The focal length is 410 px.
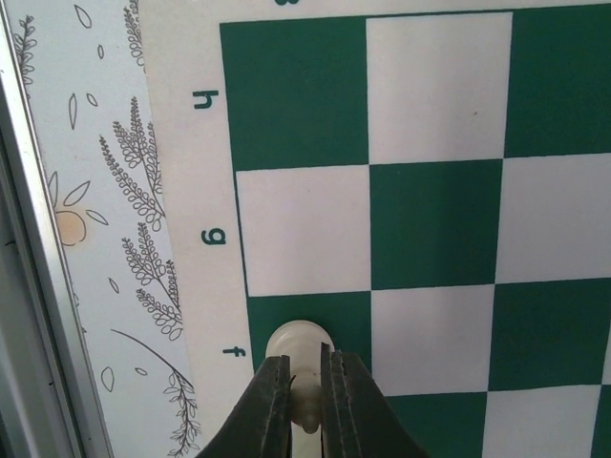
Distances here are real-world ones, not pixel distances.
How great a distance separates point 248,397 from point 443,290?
73 mm

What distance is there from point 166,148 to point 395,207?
0.065m

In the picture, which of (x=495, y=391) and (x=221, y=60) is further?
(x=495, y=391)

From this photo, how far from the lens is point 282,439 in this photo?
0.234 feet

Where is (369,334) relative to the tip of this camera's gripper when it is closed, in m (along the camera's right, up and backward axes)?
(0.018, 0.002, -0.030)

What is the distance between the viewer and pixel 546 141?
11.1 cm

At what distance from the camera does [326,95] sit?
10.8 centimetres

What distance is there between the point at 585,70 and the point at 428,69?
0.041 m

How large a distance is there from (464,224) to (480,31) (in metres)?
0.051

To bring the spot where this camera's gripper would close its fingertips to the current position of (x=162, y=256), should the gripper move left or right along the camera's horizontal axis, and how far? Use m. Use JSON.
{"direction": "left", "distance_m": 0.043}

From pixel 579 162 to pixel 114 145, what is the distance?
5.05 inches

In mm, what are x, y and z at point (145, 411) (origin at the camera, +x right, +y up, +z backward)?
(-53, -60, -133)

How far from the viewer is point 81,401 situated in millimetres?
138

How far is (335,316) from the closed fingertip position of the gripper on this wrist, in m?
0.031

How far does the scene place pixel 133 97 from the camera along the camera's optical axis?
109 mm

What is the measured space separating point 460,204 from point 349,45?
2.07 inches

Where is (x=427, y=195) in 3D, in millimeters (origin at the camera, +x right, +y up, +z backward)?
(34, 9, -115)

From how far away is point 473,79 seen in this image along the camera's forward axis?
0.351 ft

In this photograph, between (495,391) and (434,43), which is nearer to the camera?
(434,43)

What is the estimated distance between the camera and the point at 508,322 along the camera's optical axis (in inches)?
4.91

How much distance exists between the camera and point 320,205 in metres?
0.115

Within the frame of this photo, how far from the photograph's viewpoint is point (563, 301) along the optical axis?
123 mm

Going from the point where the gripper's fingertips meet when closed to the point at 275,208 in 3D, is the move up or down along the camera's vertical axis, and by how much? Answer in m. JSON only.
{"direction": "up", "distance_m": 0.041}

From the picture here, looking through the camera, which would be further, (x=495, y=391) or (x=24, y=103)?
(x=495, y=391)

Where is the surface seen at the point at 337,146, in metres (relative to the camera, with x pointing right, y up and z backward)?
(0.009, 0.022, -0.111)
